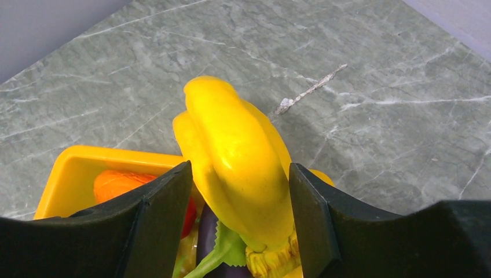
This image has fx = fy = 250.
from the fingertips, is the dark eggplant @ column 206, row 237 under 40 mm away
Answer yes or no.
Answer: No.
